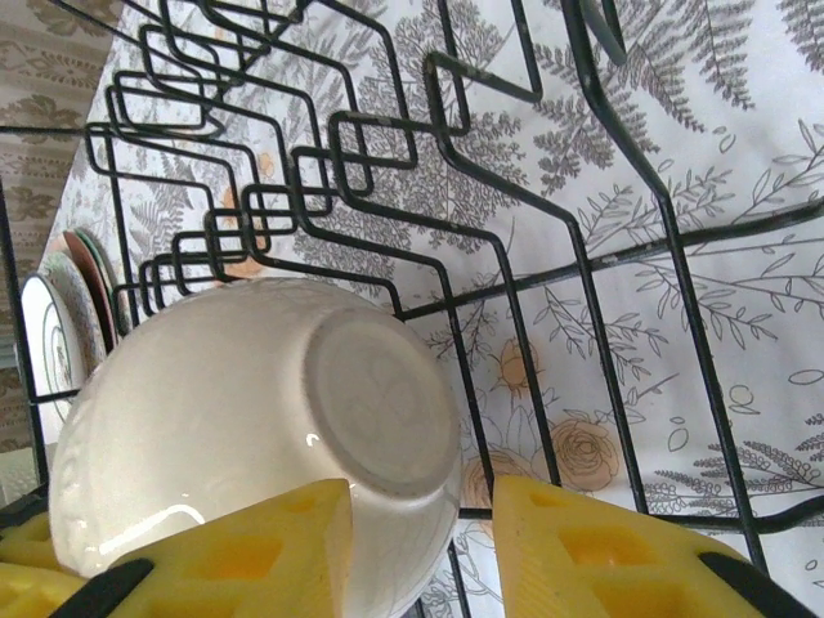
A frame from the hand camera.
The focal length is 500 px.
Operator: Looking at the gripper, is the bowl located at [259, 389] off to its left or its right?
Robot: For alignment with the bowl located at [259, 389], the direction of travel is left.
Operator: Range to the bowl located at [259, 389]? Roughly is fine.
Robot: The bowl located at [259, 389] is at a depth of 11 centimeters.
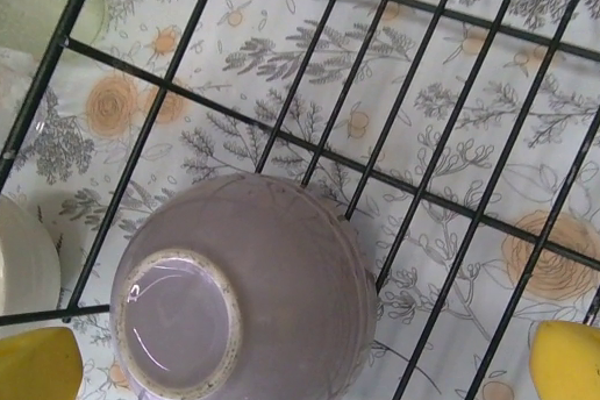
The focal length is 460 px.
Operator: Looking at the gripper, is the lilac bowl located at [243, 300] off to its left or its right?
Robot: For alignment with the lilac bowl located at [243, 300], the direction of travel is left.
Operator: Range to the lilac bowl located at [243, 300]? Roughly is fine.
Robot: The lilac bowl located at [243, 300] is at a depth of 15 centimeters.
